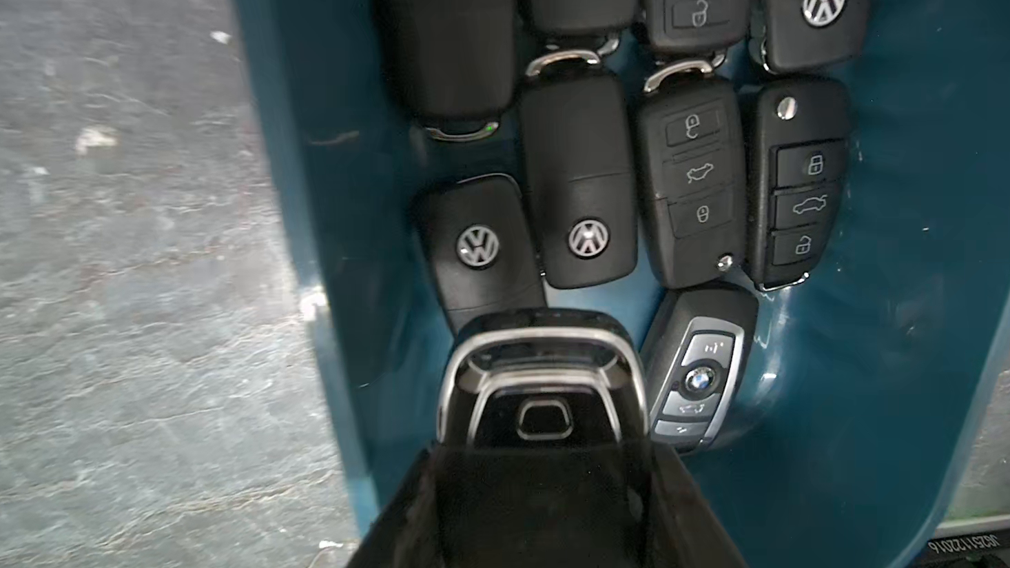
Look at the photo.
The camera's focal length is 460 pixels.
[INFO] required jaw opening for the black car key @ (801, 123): 3 cm
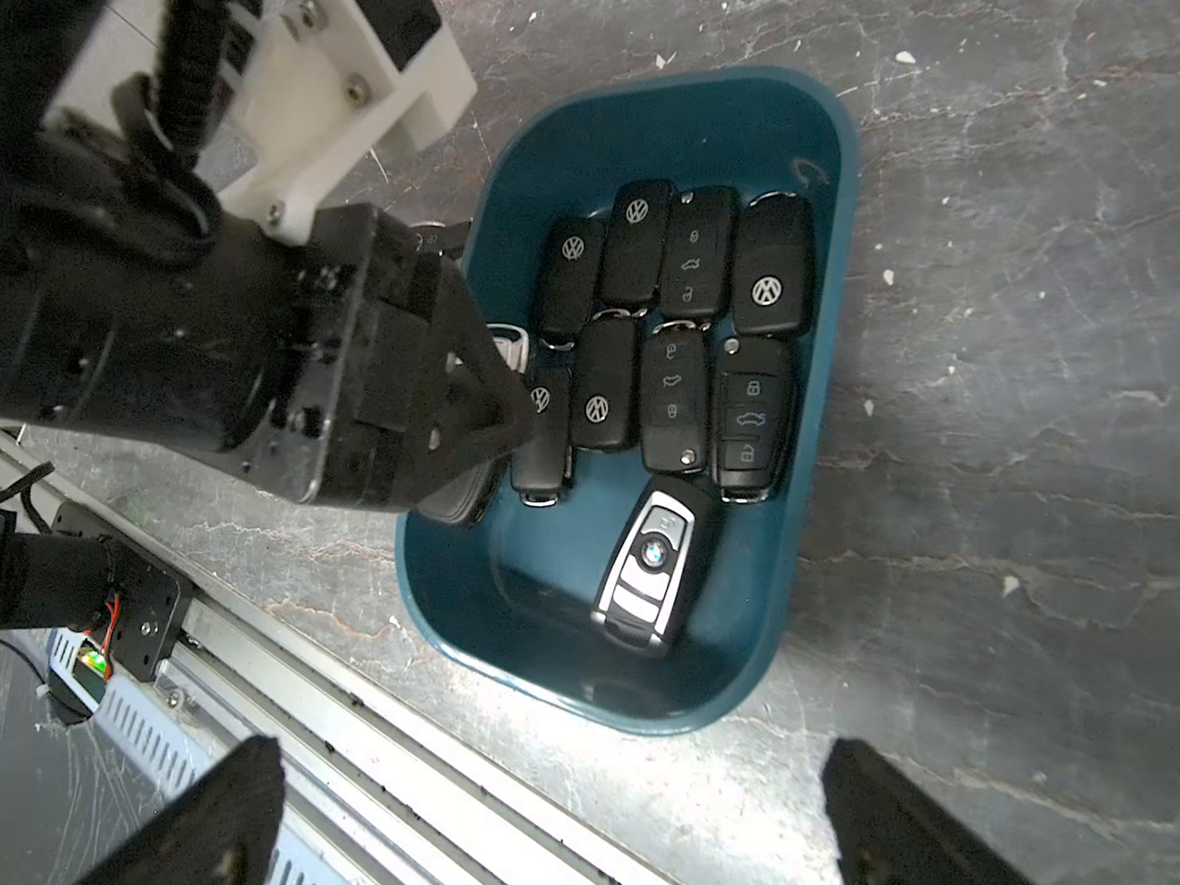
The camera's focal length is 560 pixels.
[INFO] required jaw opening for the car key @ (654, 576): 4 cm
